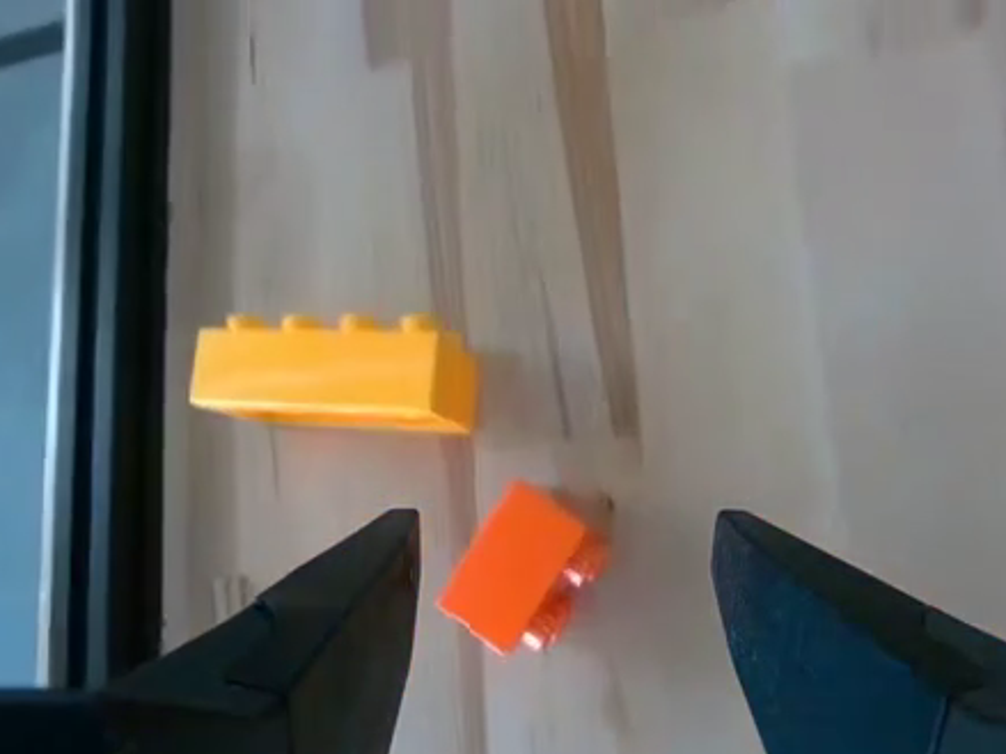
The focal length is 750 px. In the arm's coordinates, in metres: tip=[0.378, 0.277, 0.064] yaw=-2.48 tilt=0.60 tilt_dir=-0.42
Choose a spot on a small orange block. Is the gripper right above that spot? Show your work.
Small orange block: at (519, 569)
Going straight down, the gripper lands at: (649, 550)
Error right in the picture: about -0.023 m
Error up in the picture: about -0.005 m
Picture right, in the arm's axes = (cos(yaw), sin(yaw)) = (cos(-2.48), sin(-2.48)) = (-0.789, -0.614)
Picture up, in the arm's axes = (-sin(yaw), cos(yaw)) = (0.614, -0.789)
Move = error right * picture right + error up * picture up = -0.023 * (-0.789, -0.614) + (-0.005) * (0.614, -0.789) = (0.015, 0.018) m
New position = tip + move = (0.378, 0.277) + (0.015, 0.018) = (0.393, 0.295) m
Distance to move = sqrt(0.015^2 + 0.018^2) = 0.023 m
Lined up (within 0.02 m)? 0.023 >= 0.02, so no
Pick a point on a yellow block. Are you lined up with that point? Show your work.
Yellow block: at (331, 377)
Going straight down, the gripper lands at: (649, 550)
Error right in the picture: about -0.068 m
Error up in the picture: about 0.039 m
Picture right, in the arm's axes = (cos(yaw), sin(yaw)) = (cos(-2.48), sin(-2.48)) = (-0.789, -0.614)
Picture up, in the arm's axes = (-sin(yaw), cos(yaw)) = (0.614, -0.789)
Move = error right * picture right + error up * picture up = -0.068 * (-0.789, -0.614) + 0.039 * (0.614, -0.789) = (0.078, 0.011) m
New position = tip + move = (0.378, 0.277) + (0.078, 0.011) = (0.456, 0.288) m
Distance to move = sqrt(0.078^2 + 0.011^2) = 0.079 m
Lined up (within 0.02 m)? 0.079 >= 0.02, so no
